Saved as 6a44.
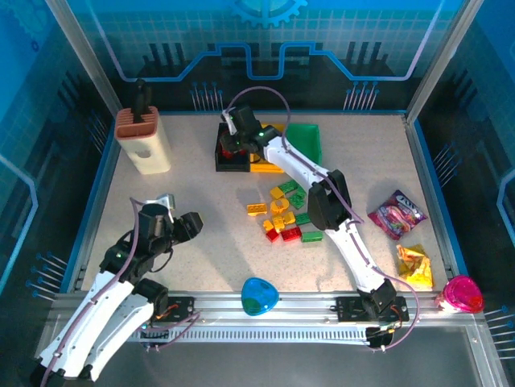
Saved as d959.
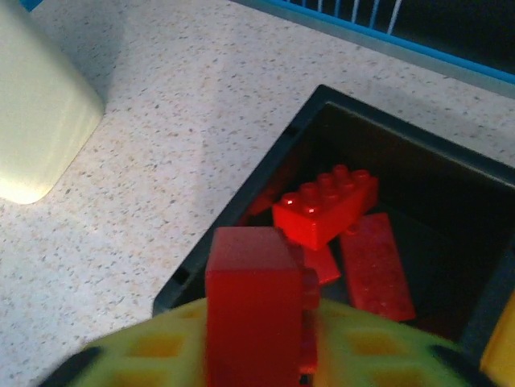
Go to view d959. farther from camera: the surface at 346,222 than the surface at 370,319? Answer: Yes.
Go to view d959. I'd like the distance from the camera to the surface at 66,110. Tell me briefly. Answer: The camera is 251 mm from the surface at 66,110.
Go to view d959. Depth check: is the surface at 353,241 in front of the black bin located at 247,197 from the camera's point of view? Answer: No.
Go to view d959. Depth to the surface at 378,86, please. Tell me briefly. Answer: I'd say 259 mm.
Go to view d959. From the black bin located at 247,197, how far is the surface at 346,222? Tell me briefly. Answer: roughly 67 mm
